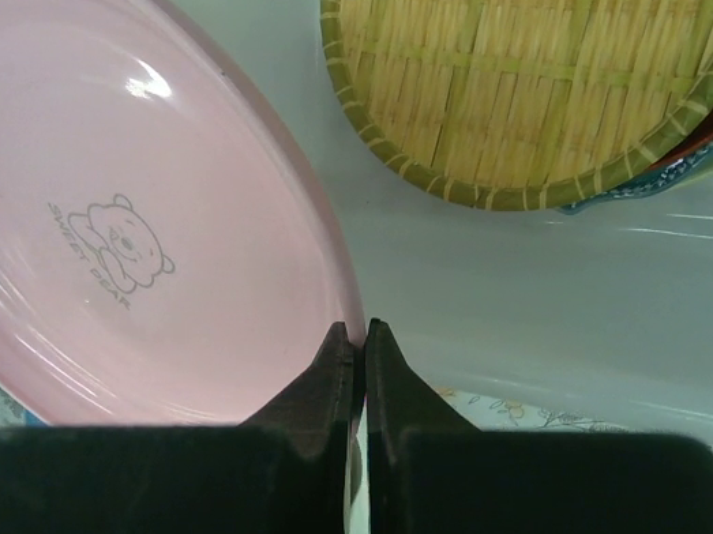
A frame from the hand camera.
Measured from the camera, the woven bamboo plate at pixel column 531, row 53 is 23 cm away.
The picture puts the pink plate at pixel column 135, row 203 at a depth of 17 cm.
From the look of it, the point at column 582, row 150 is 22 cm from the camera.
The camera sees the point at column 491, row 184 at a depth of 23 cm.
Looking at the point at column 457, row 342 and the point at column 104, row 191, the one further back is the point at column 457, row 342.
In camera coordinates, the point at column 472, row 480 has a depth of 3 cm.
